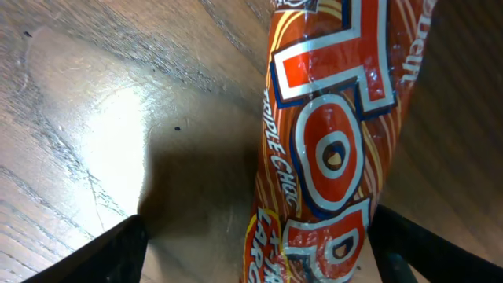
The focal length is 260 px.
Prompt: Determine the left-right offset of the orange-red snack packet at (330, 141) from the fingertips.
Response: 20 mm right

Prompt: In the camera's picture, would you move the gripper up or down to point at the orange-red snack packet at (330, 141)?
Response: up

